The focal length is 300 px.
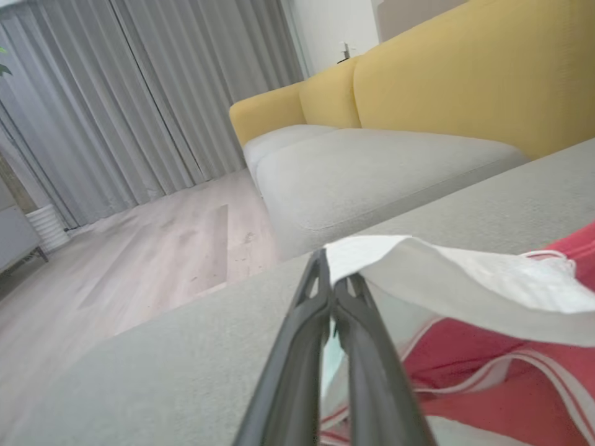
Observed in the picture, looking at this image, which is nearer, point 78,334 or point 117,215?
point 78,334

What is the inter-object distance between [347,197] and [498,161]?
0.33m

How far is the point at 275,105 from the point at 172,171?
60.76 inches

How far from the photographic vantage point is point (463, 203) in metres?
0.37

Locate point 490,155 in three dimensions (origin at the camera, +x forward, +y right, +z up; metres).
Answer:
(0.610, 0.415, 0.148)

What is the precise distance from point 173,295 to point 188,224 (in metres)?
0.96

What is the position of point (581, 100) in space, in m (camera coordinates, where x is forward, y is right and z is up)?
(0.540, 0.572, 0.253)

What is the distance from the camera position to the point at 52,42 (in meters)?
2.99

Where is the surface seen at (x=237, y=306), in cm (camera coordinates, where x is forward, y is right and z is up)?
(34.4, -6.7, -9.4)

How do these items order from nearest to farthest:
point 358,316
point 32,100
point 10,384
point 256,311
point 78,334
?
point 358,316 < point 256,311 < point 10,384 < point 78,334 < point 32,100

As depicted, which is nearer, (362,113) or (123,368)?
(123,368)

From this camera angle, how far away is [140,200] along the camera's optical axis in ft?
11.68

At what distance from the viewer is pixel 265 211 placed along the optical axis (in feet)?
6.19

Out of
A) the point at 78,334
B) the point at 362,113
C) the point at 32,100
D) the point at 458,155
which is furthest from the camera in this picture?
the point at 32,100

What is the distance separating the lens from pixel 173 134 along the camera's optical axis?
11.258ft

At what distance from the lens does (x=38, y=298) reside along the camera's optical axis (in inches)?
71.08

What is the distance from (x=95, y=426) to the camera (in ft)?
0.84

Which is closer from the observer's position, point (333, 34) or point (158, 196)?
point (333, 34)

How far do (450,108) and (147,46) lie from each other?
3280mm

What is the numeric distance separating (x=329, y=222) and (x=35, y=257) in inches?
125.90

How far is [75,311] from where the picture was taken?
1.45 meters

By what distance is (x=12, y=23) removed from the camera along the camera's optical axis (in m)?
2.88

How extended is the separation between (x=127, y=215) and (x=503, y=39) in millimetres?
3406
